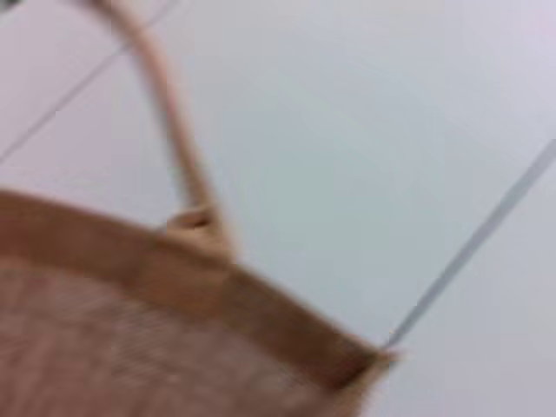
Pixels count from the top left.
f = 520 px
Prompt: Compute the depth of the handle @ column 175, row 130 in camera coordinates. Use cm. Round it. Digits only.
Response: 51

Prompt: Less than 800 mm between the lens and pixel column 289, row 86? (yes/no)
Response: Yes

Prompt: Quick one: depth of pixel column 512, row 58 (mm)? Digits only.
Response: 482

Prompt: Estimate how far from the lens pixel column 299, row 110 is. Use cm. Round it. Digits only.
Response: 50

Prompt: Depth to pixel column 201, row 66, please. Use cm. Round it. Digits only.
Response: 53

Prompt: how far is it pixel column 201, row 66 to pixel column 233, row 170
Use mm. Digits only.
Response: 120

